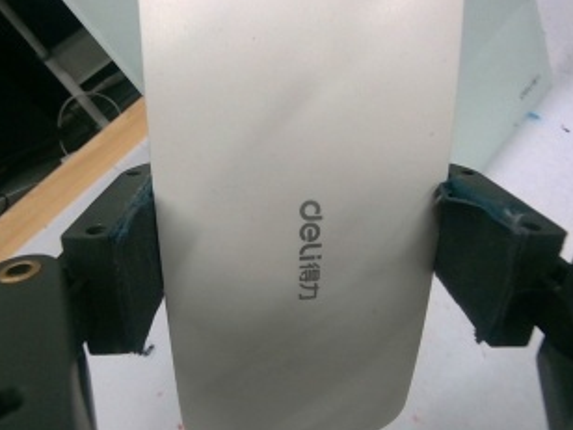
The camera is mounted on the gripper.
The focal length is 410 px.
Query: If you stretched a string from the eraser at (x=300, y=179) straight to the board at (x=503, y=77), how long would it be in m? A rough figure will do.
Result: 0.21
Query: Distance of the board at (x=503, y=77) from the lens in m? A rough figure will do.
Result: 0.24
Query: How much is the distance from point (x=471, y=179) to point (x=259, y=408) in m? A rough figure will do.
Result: 0.08
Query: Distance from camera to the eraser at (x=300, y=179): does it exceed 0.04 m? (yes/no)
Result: Yes.
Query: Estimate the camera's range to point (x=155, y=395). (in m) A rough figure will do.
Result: 0.23
